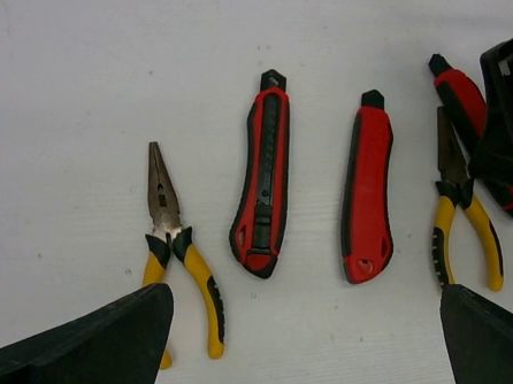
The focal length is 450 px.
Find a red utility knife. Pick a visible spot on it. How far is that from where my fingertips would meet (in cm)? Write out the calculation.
Where the fingertips would meet: pixel (304, 294), depth: about 14.9 cm
Red utility knife: pixel (367, 244), depth: about 33.7 cm
Ahead = object depth - fingertip depth = 33.7 - 14.9 = 18.8 cm
Right of the fingertips: about 3.9 cm
Down from the fingertips: about -1.7 cm
Straight-line distance = sqrt(ahead^2 + right^2 + down^2) = sqrt(18.8^2 + 3.9^2 + (-1.7)^2) = 19.3 cm
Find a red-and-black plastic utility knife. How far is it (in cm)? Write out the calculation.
Location: (257, 231)
Edges: (251, 272), (281, 74)
Size in pixels = sqrt((281 - 251)^2 + (272 - 74)^2) = 200 px
Actual size: about 15.3 cm
Distance from the camera = focal length * actual size / size in pixels = 450 * 15.3 / 200 = 34.4 cm
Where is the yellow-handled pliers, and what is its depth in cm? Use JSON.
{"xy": [167, 238], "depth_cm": 32.0}
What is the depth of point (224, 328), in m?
0.32
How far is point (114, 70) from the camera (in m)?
0.34
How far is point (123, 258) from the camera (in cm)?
32.2
